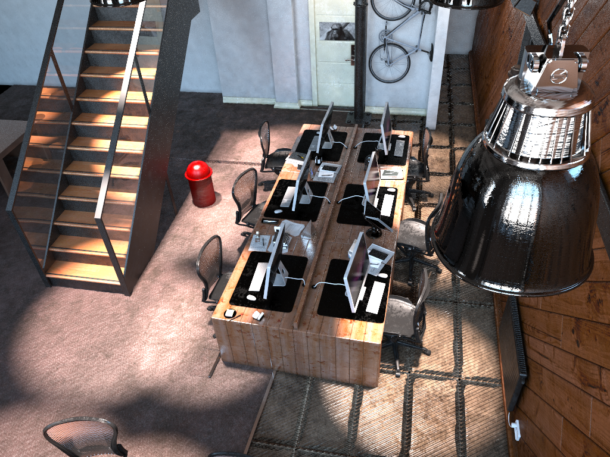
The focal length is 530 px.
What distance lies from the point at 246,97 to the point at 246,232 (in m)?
4.23

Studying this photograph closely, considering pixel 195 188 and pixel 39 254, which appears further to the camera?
pixel 195 188

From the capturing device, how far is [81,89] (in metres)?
7.25

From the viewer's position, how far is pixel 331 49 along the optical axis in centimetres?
973

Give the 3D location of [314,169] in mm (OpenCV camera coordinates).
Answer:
(138, -826, 7437)

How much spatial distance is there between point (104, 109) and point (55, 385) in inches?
143

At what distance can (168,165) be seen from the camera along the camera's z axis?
29.8ft

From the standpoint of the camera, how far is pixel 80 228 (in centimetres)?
691

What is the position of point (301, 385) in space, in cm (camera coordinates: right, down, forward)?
(-4, 167, 562)

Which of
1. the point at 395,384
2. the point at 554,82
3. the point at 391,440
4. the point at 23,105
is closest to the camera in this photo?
the point at 554,82

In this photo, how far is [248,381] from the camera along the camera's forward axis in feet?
18.6

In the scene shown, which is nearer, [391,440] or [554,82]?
[554,82]

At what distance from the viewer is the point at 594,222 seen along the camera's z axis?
1326 mm

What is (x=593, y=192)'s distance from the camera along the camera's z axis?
127cm

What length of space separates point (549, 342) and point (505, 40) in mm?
4996

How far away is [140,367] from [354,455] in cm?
254

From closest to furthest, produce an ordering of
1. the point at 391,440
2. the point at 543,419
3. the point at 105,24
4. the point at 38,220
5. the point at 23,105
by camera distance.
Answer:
the point at 543,419 → the point at 391,440 → the point at 38,220 → the point at 105,24 → the point at 23,105

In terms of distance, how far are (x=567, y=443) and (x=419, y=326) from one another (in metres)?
2.06

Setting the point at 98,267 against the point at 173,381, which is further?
the point at 98,267

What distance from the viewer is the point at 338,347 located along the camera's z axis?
17.2 feet

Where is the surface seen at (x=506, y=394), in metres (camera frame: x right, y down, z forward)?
(1.95, 1.61, 5.11)

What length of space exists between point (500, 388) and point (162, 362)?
3653 millimetres

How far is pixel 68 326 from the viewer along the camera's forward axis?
21.0 ft
